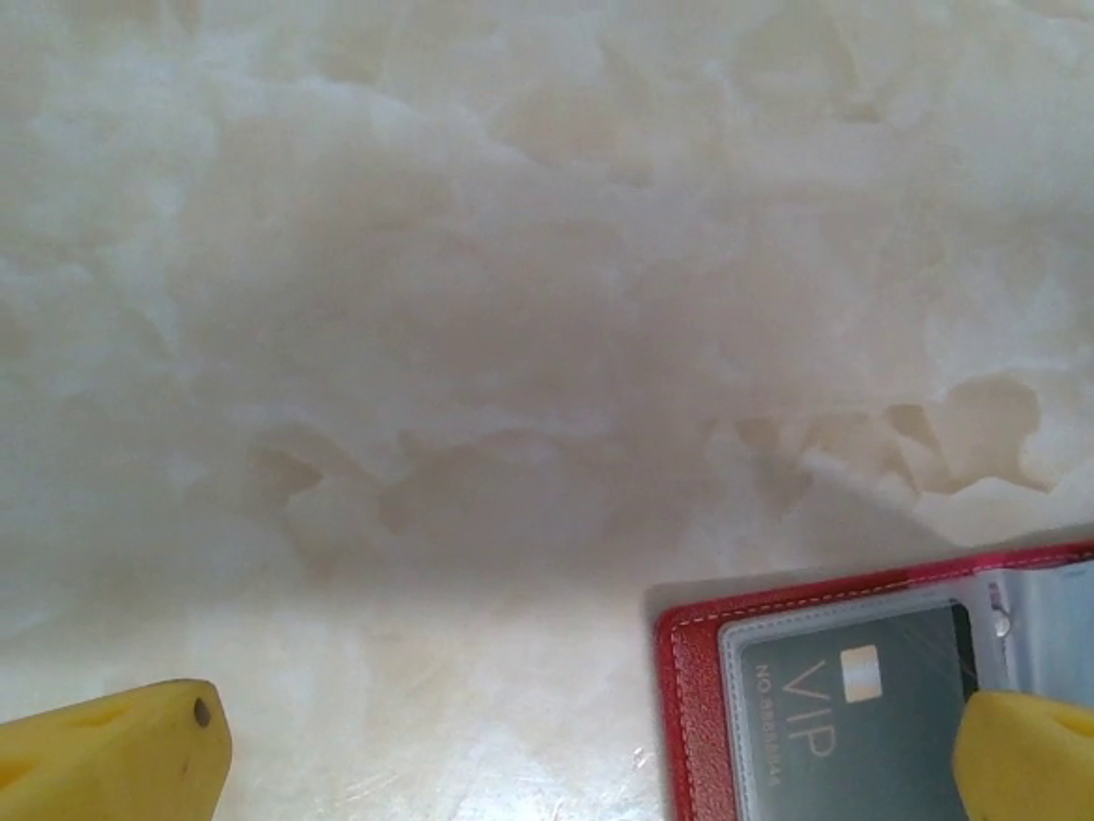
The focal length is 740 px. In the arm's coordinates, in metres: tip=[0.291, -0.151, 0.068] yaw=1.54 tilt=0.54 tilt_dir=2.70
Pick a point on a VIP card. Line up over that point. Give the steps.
VIP card: at (823, 719)
Going straight down, the gripper lands at: (526, 634)
Offset right in the picture ~ 0.066 m
Offset up in the picture ~ -0.021 m
Picture right, in the arm's axes = (cos(yaw), sin(yaw)) = (cos(1.54), sin(1.54)) = (0.031, 1.000)
Picture up, in the arm's axes = (-sin(yaw), cos(yaw)) = (-1.000, 0.031)
Move = offset right * picture right + offset up * picture up = 0.066 * (0.031, 1.000) + (-0.021) * (-1.000, 0.031) = (0.023, 0.065) m
Goal = tip + move = (0.291, -0.151) + (0.023, 0.065) = (0.314, -0.086) m
Length of the move = sqrt(0.023**2 + 0.065**2) = 0.069 m
Lined up to begin with (within 0.02 m)? 0.069 >= 0.02, so no
